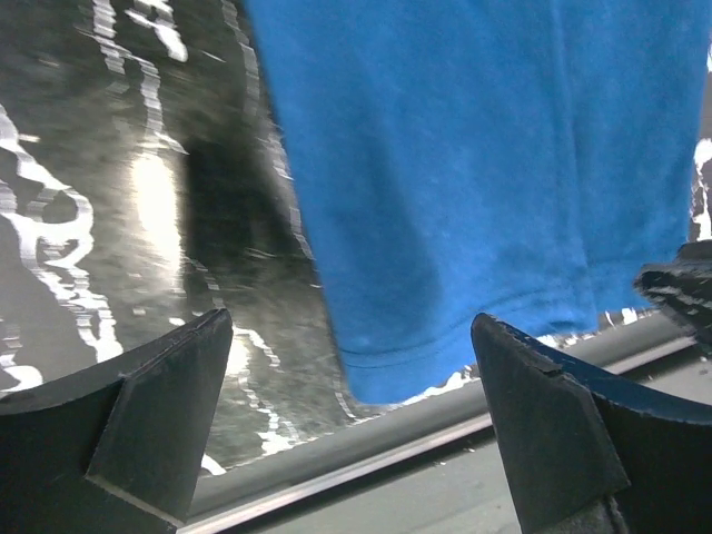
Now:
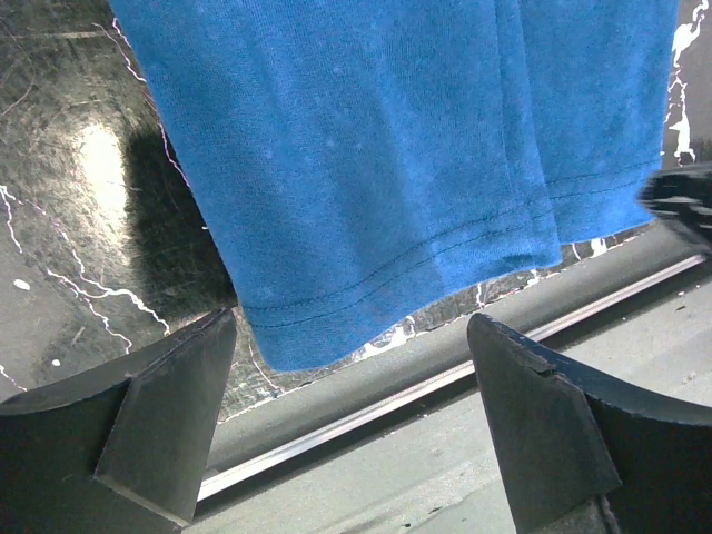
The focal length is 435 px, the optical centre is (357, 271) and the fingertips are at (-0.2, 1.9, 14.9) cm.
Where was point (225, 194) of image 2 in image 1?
[340, 264]
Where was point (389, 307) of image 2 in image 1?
[456, 358]
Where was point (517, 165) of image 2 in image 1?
[564, 249]
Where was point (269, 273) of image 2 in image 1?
[367, 326]
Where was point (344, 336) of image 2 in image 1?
[420, 379]
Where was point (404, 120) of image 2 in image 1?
[479, 215]
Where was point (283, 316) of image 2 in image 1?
[375, 360]
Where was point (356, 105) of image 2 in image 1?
[446, 204]
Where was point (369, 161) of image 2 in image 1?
[451, 244]
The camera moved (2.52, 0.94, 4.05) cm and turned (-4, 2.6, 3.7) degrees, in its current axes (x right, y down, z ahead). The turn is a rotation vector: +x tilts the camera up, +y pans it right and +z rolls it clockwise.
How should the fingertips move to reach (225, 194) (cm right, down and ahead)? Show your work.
Match in image 1: (340, 264)
Lens distortion: small
Corrected for the turn = (340, 264) rotated by (4, -2.6, -3.7) degrees = (319, 235)
Shift in x = 319 - 225 = 94 px
Pixels from centre = 319 - 357 = -38 px
Depth = (focal length * move right - pixels from centre * move ahead) / shift = (435 * 2.52 - (-38) * 4.05) / 94 = (1096.2 - (-153.9)) / 94 = 1250.1 / 94 = 13.3 cm
Right of the camera = (x - centre x) * depth / focal length = (225 - 357) * 13.3 / 435 = -4.0 cm
Down from the camera = (y - centre y) * depth / focal length = (194 - 271) * 13.3 / 435 = -2.4 cm
From the fingertips = (right, down, depth) - fingertips = (-4.0, -2.4, 13.3) - (-0.2, 1.9, 14.9) = (-3.8, -4.3, -1.6) cm
Between the fingers? no
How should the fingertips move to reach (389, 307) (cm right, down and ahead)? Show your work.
Match in image 1: (456, 358)
Lens distortion: small
Corrected for the turn = (456, 358) rotated by (4, -2.6, -3.7) degrees = (439, 320)
Shift in x = 439 - 389 = 50 px
Pixels from centre = 439 - 357 = 82 px
Depth = (focal length * move right - pixels from centre * move ahead) / shift = (435 * 2.52 - 82 * 4.05) / 50 = (1096.2 - 332.1) / 50 = 764.1 / 50 = 15.3 cm
Right of the camera = (x - centre x) * depth / focal length = (389 - 357) * 15.3 / 435 = 1.1 cm
Down from the camera = (y - centre y) * depth / focal length = (307 - 271) * 15.3 / 435 = 1.3 cm
From the fingertips = (right, down, depth) - fingertips = (1.1, 1.3, 15.3) - (-0.2, 1.9, 14.9) = (1.3, -0.6, 0.4) cm
Between the fingers? maybe
